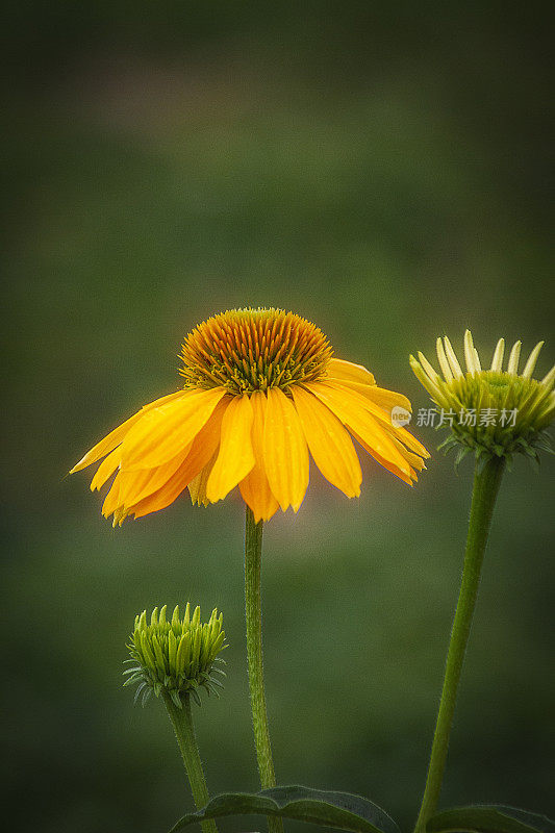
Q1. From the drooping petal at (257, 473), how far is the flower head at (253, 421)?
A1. Approx. 1.6 centimetres.

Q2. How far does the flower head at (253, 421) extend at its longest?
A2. Approx. 8.1 centimetres.

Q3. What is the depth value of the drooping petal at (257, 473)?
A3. Approx. 29.8 centimetres.

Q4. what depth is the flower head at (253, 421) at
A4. Approx. 30.8 centimetres.

